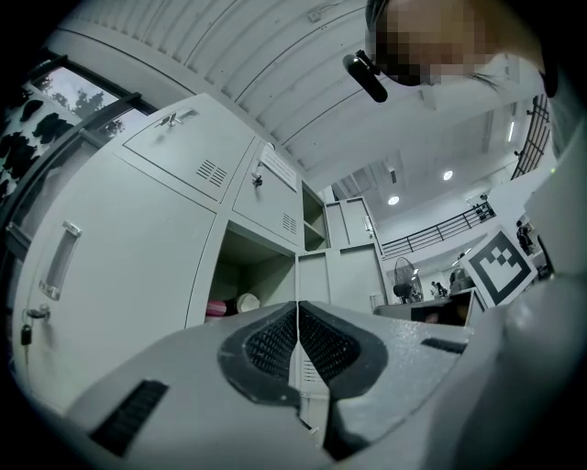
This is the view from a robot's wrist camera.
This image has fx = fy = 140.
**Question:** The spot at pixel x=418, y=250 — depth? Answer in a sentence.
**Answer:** From the viewpoint of this photo, the spot at pixel x=418, y=250 is 466.2 centimetres away.

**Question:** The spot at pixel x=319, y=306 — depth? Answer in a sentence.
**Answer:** From the viewpoint of this photo, the spot at pixel x=319, y=306 is 9.5 centimetres away.

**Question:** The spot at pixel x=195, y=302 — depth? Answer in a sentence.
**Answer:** From the viewpoint of this photo, the spot at pixel x=195, y=302 is 19.1 centimetres away.

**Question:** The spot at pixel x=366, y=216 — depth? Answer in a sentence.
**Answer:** From the viewpoint of this photo, the spot at pixel x=366, y=216 is 75.8 centimetres away.

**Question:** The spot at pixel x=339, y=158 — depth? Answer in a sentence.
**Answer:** From the viewpoint of this photo, the spot at pixel x=339, y=158 is 157.5 centimetres away.

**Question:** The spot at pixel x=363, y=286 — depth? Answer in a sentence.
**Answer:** From the viewpoint of this photo, the spot at pixel x=363, y=286 is 34.4 centimetres away.

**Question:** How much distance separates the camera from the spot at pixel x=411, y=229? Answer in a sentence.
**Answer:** Relative to the camera, the spot at pixel x=411, y=229 sits at a depth of 500.3 centimetres.

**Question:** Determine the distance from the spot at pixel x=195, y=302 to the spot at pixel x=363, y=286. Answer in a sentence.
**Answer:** Taking depth into account, the spot at pixel x=195, y=302 and the spot at pixel x=363, y=286 are 38.9 centimetres apart.

